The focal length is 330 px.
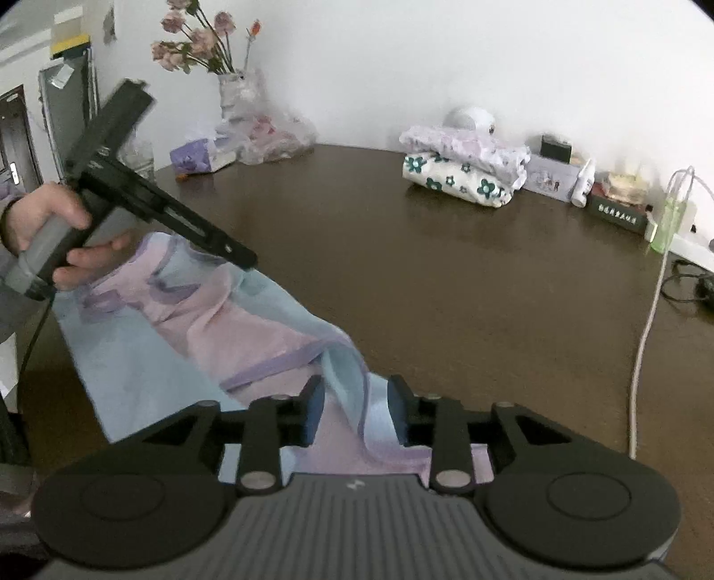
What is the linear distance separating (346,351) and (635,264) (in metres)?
0.402

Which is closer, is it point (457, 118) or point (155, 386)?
point (155, 386)

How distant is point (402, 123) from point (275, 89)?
430 millimetres

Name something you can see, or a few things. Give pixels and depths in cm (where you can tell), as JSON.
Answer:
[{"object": "white cable", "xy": [647, 321]}, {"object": "dark wooden table", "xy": [446, 277], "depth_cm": 31.9}, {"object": "green bottle", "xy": [667, 219]}]

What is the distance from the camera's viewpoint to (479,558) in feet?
0.114

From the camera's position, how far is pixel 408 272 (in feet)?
1.074

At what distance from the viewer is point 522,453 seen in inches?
2.38

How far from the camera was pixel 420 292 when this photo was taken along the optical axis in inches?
11.89

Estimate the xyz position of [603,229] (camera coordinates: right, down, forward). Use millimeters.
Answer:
(379, -116, 405)

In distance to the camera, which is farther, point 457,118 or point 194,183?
point 194,183

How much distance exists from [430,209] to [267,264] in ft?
0.781

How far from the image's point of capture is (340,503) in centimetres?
4.9

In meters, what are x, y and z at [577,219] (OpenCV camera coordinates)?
(0.340, -0.132, 0.426)

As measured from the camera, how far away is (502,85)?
499mm

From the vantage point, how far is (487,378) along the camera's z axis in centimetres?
22.3

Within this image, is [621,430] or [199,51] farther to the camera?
[199,51]

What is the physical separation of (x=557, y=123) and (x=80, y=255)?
72.4cm

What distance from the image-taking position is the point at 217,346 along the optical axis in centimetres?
24.3
